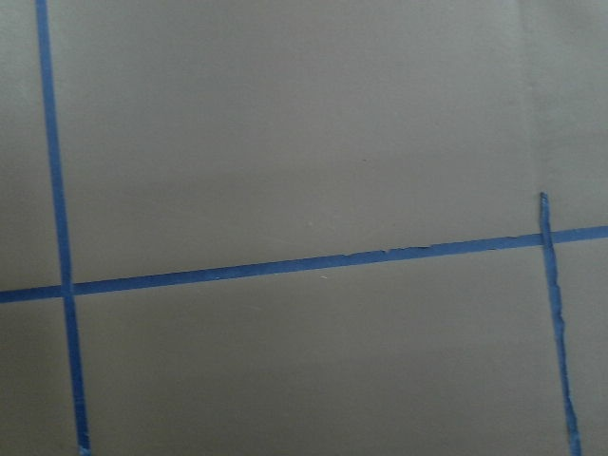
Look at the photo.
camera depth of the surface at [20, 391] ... 36.5 centimeters
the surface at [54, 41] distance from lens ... 37.5 centimeters
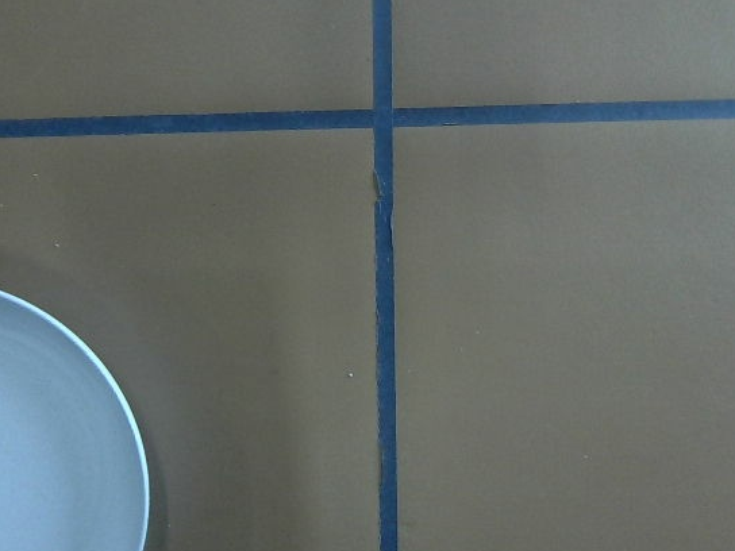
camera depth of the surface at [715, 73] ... 33.6 centimeters
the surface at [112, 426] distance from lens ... 33.5 centimeters
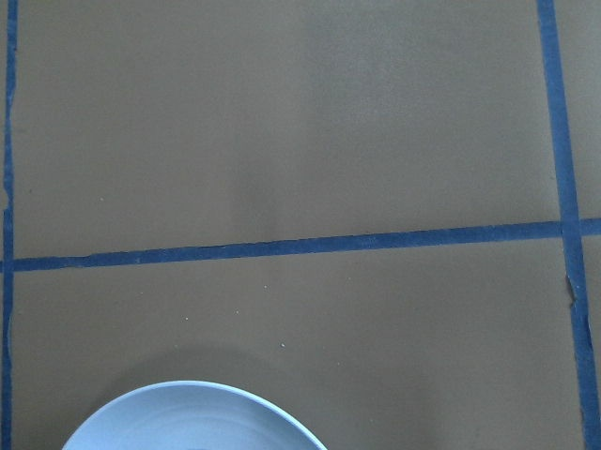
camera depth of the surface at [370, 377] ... 27.7 centimeters
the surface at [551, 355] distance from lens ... 25.8 centimeters
